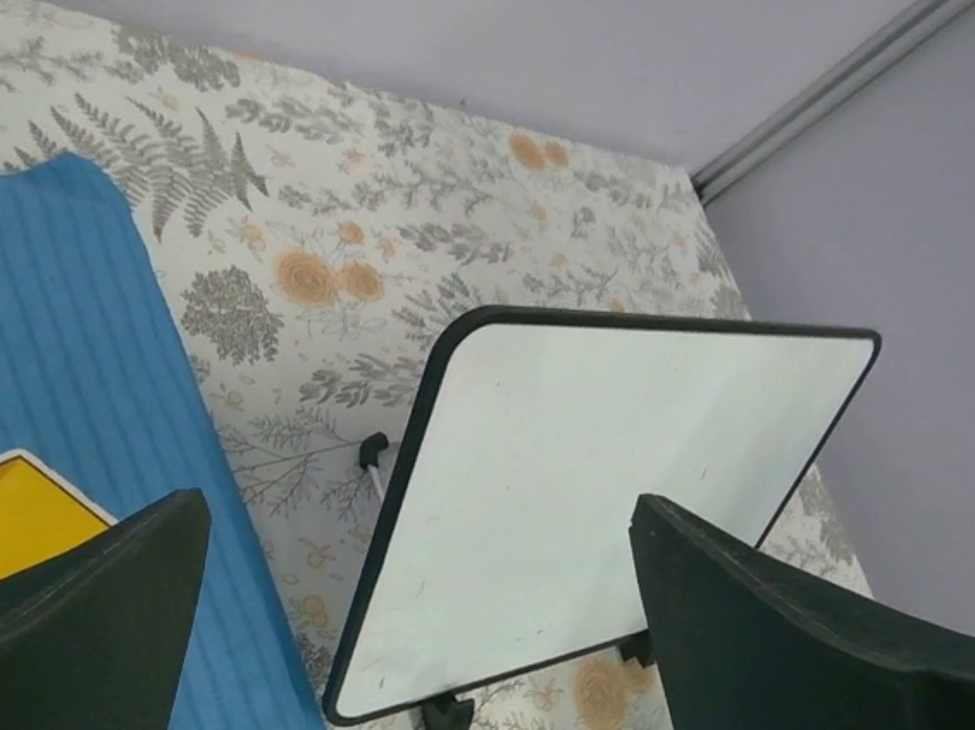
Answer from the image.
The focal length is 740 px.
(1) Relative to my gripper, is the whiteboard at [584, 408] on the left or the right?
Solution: I'd say right.
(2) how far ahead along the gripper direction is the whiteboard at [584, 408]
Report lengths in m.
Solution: About 0.113 m along the axis.
